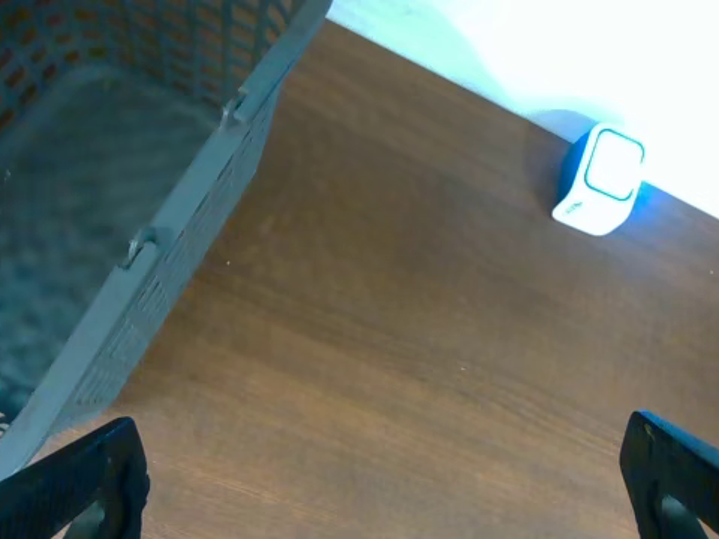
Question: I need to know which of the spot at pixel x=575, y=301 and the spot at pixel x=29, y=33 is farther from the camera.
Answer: spot at pixel x=575, y=301

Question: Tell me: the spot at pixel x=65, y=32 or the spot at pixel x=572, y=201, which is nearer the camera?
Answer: spot at pixel x=65, y=32

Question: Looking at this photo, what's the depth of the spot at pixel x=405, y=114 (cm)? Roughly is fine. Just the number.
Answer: 68

